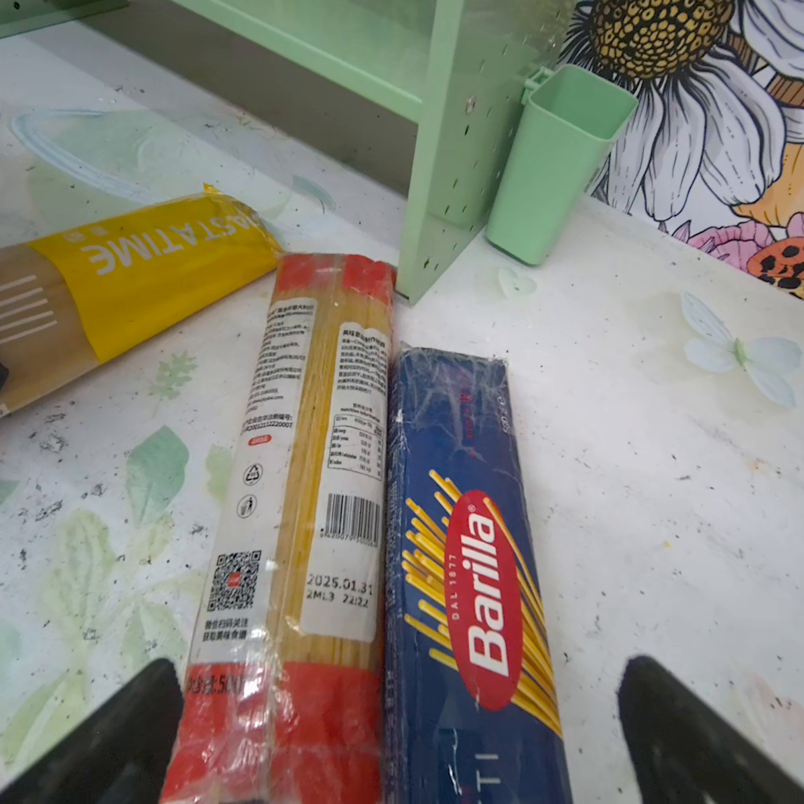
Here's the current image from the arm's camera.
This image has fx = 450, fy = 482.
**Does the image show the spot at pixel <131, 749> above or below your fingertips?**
below

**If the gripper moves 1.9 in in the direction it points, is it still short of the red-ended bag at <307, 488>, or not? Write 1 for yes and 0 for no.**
1

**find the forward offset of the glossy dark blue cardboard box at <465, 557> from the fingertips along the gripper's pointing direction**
0.090 m

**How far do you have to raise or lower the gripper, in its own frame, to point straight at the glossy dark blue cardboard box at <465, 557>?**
down 0.050 m

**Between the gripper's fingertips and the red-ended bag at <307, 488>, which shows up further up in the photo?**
the red-ended bag at <307, 488>

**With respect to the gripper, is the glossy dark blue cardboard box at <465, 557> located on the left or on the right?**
right

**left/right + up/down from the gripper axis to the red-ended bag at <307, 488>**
left 0.041 m / down 0.033 m

